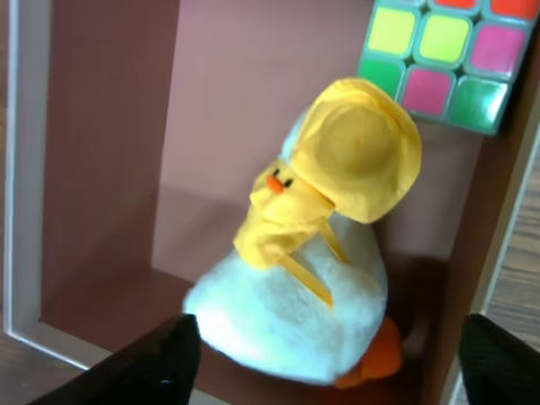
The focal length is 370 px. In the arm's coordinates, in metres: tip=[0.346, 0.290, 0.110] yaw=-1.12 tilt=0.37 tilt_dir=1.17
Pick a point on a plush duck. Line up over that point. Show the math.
Plush duck: pixel (304, 259)
Going straight down, the gripper lands at: (356, 268)
Offset right in the image ~ -0.020 m
Offset up in the image ~ 0.004 m
Image right, in the arm's axes = (cos(yaw), sin(yaw)) = (cos(-1.12), sin(-1.12)) = (0.436, -0.900)
Image up, in the arm's axes = (-sin(yaw), cos(yaw)) = (0.900, 0.436)
Move = offset right * image right + offset up * image up = -0.020 * (0.436, -0.900) + 0.004 * (0.900, 0.436) = (-0.005, 0.020) m
Goal = tip + move = (0.346, 0.290) + (-0.005, 0.020) = (0.341, 0.310) m
Length of the move = sqrt((-0.005)**2 + 0.020**2) = 0.021 m
Lined up to begin with (within 0.02 m)? 0.021 >= 0.02, so no
